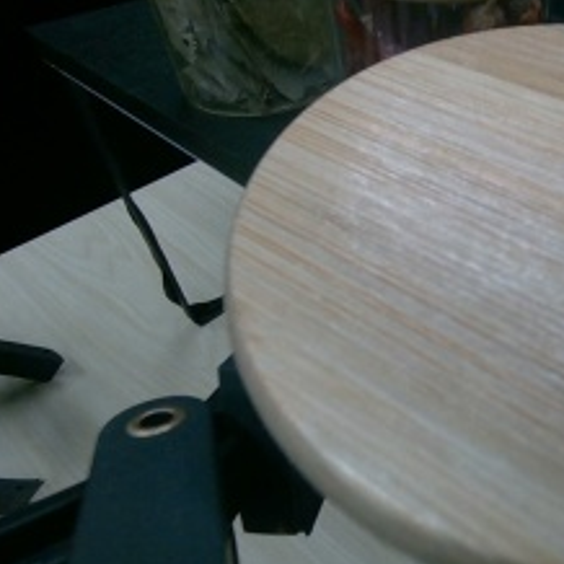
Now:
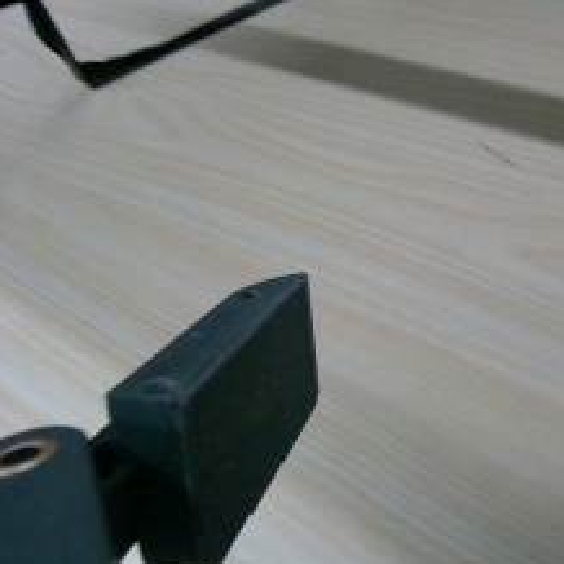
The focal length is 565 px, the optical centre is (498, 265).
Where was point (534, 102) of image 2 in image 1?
hidden
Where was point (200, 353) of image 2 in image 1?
on the gripper
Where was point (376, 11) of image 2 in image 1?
hidden
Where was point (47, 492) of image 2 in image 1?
on the gripper
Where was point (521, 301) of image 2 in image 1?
out of view
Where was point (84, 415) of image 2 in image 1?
out of view
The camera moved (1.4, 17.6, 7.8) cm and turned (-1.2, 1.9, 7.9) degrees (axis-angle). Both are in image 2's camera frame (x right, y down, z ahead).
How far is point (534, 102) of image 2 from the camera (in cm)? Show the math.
Same point in image 1: hidden, so can't triangulate
Estimated depth ≈ 30.2 cm
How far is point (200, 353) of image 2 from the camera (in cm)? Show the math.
Same point in image 1: it moves with the camera, so can't triangulate
Estimated depth ≈ 6.8 cm
